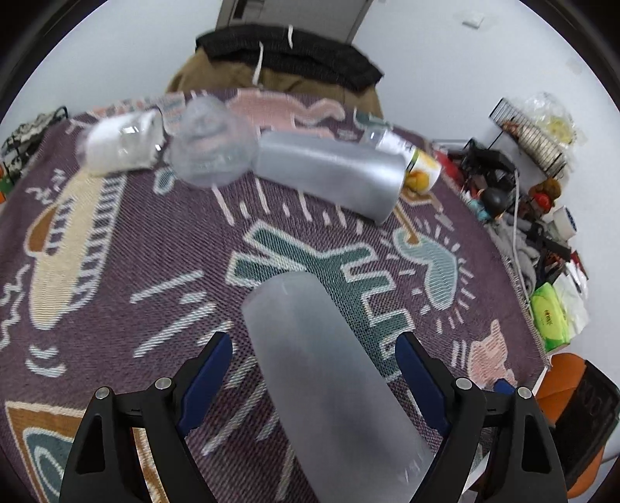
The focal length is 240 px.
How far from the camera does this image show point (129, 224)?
0.174 meters

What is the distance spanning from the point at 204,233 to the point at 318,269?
108 mm

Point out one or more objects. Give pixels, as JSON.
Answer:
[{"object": "frosted grey plastic cup", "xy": [329, 372]}, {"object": "yellow-labelled bottle", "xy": [410, 159]}, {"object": "clear bottle", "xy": [209, 143]}]

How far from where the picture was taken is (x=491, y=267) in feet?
1.062

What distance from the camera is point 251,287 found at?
0.187 meters

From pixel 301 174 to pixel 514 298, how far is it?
41.0 cm

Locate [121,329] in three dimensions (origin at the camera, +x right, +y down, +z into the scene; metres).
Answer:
(-0.143, 0.045, 0.132)

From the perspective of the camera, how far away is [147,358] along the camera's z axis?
131 mm

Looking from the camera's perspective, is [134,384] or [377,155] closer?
[134,384]

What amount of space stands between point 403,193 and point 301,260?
22.1 cm

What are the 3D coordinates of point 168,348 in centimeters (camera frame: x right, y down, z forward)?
(-10.2, 5.7, 14.1)

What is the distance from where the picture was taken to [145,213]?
0.608ft

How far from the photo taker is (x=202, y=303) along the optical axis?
0.167 meters

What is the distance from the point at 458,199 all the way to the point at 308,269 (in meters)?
0.385

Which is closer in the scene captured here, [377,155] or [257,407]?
[257,407]

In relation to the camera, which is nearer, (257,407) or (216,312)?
(257,407)

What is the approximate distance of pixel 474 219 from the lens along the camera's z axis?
0.377m

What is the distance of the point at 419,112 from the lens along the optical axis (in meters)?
0.851
